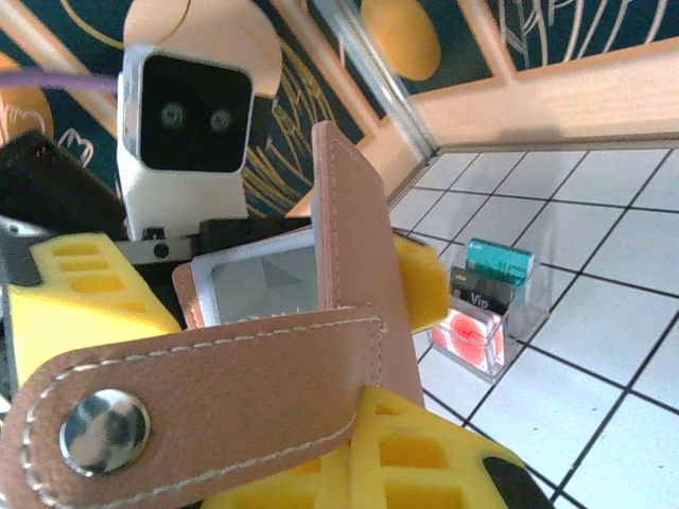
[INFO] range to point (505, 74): 62.8cm
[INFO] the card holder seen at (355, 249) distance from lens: 9.6cm
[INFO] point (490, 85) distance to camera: 66.4cm
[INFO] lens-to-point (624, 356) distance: 36.0cm
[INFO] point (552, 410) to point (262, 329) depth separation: 30.4cm
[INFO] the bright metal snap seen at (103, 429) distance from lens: 4.5cm
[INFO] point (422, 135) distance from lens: 87.9cm
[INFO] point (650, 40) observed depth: 45.6cm
